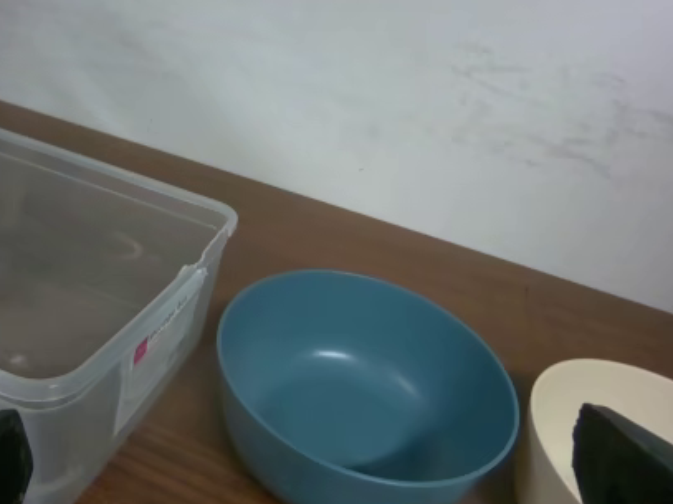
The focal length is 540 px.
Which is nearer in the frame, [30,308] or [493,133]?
[30,308]

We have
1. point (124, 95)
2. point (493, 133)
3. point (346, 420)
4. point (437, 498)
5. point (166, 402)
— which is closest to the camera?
point (437, 498)

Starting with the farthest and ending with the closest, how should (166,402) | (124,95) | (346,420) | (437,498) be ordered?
(124,95)
(346,420)
(166,402)
(437,498)

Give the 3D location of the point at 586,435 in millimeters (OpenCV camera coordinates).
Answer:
(42, 31, 96)

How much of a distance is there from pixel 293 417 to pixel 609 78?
450 millimetres

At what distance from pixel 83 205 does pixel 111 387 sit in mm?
183

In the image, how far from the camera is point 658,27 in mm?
516

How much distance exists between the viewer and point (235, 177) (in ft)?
2.108

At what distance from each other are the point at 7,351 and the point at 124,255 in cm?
9.4

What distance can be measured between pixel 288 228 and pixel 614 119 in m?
0.345

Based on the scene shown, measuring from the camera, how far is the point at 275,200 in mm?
615

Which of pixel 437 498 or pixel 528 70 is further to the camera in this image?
pixel 528 70

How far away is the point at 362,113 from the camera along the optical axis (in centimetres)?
59.6

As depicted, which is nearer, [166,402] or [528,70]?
[166,402]

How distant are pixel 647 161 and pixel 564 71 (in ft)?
0.416

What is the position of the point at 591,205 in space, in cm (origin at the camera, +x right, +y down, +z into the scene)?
(27.1, -5.0, 59.9)

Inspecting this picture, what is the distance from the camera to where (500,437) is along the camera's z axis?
0.282m

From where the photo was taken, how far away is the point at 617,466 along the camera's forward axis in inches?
3.42

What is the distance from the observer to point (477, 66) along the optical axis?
0.556 meters

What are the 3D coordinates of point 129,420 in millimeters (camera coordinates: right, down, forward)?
(-107, 87, 269)

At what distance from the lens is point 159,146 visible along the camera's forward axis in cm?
65.6

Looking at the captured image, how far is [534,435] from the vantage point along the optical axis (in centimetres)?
29.0

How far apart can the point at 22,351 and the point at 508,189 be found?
497 mm
